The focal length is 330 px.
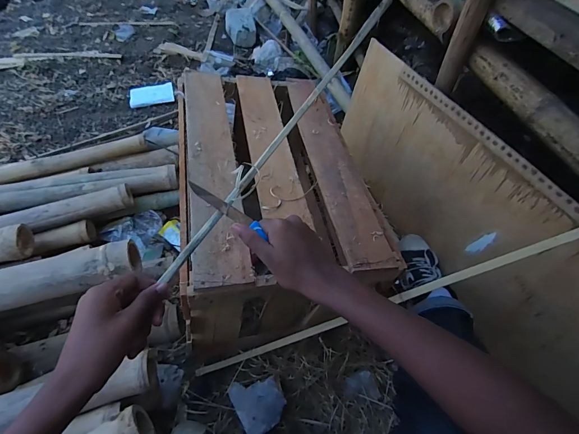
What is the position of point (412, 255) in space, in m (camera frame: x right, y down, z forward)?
(0.300, 0.094, 0.794)

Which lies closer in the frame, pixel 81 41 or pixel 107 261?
pixel 107 261

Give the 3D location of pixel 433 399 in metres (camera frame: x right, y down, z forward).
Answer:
(0.145, 0.183, 0.326)

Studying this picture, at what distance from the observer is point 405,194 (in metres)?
0.890

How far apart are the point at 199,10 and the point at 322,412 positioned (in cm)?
202.6

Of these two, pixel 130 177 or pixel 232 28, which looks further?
pixel 232 28

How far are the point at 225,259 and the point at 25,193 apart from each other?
2.544 feet

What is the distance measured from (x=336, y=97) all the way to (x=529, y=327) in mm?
885

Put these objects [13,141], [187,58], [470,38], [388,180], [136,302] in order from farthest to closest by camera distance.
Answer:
[187,58] > [13,141] > [388,180] > [470,38] > [136,302]

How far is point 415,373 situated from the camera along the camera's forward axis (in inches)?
13.16

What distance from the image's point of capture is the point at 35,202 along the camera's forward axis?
0.898 m

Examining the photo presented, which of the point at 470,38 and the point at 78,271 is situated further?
the point at 470,38

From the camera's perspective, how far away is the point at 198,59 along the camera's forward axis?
60.03 inches

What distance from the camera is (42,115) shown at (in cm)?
128.2

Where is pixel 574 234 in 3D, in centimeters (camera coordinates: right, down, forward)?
(40.8, 2.5, 46.7)

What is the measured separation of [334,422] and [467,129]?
2.223ft

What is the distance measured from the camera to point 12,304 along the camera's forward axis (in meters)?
0.573

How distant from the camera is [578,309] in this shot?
0.549 m

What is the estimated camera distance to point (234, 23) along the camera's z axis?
158.0 centimetres

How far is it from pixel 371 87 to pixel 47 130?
1.192 metres

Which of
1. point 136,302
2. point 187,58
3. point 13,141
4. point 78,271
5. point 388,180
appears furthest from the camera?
point 187,58

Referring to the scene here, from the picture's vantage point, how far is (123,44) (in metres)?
1.607

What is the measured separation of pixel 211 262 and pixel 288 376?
1.249 feet
